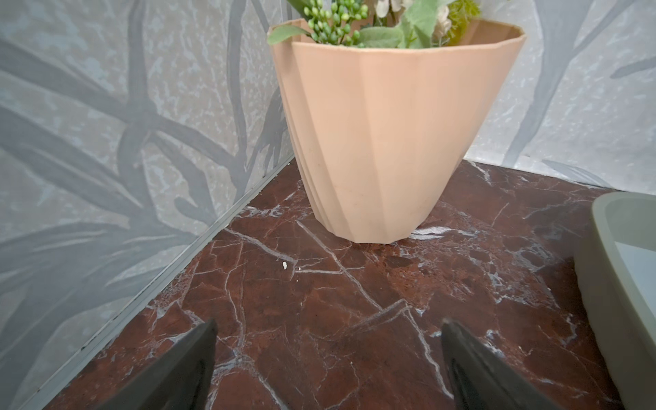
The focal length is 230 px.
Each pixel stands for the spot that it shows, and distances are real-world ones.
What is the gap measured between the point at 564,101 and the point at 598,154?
9.6 cm

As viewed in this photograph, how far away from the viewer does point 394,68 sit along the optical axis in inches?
4.99

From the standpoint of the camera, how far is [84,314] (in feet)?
0.77

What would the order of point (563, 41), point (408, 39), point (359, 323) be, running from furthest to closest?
1. point (563, 41)
2. point (359, 323)
3. point (408, 39)

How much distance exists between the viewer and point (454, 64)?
0.13 metres

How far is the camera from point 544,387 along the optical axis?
167 millimetres

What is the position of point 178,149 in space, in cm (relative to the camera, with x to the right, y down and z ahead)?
(-18.3, -6.3, 28.5)

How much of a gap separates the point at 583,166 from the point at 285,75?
470 mm

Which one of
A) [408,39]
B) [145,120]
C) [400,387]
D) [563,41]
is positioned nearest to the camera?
[408,39]

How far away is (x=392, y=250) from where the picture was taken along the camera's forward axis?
256 mm

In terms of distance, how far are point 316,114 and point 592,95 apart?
1.324 feet

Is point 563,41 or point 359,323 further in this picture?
point 563,41

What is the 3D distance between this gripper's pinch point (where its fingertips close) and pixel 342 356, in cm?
11.1

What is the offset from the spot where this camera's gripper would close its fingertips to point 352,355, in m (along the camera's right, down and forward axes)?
(0.021, 0.064, 0.090)

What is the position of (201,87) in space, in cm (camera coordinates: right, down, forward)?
(-15.9, -13.9, 29.2)

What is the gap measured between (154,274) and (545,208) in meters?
0.51

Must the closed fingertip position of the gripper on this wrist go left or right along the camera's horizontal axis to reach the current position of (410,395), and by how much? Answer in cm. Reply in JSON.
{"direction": "right", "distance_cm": 6.0}

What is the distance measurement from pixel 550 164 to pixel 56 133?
0.61 meters

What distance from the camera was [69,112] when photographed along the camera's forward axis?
0.19 m

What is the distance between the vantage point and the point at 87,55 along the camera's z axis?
0.19 metres

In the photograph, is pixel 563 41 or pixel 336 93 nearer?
pixel 336 93

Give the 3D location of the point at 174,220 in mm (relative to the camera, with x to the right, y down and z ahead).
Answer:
(-199, 20, 301)

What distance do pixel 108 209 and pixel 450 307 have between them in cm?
34.6

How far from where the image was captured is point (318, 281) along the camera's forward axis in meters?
0.23

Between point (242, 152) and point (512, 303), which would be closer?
point (512, 303)

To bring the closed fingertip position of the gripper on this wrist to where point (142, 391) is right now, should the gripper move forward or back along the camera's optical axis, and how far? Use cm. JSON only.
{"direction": "back", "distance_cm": 3.3}

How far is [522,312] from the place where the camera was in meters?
0.21
